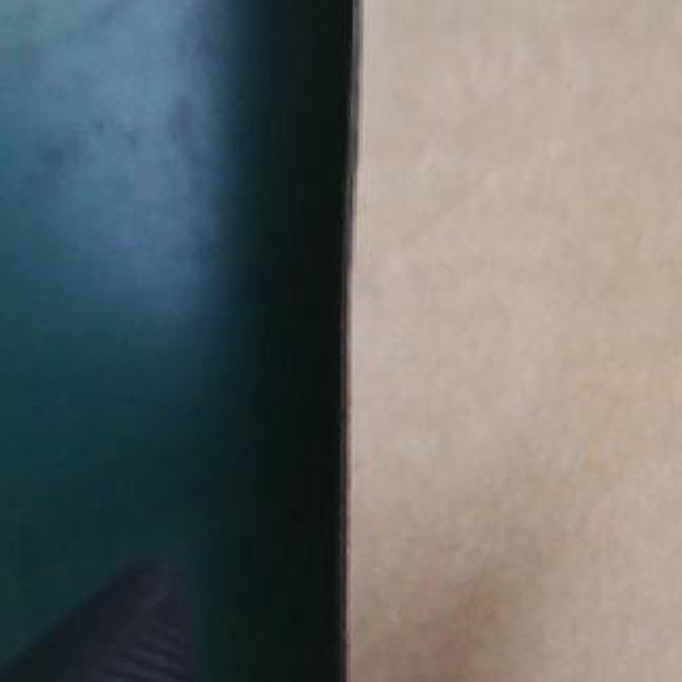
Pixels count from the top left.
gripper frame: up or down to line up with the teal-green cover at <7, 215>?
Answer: Up
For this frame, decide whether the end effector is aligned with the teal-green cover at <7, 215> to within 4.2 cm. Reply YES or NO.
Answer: NO
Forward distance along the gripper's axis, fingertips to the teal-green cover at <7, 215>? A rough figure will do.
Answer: Around 4 cm
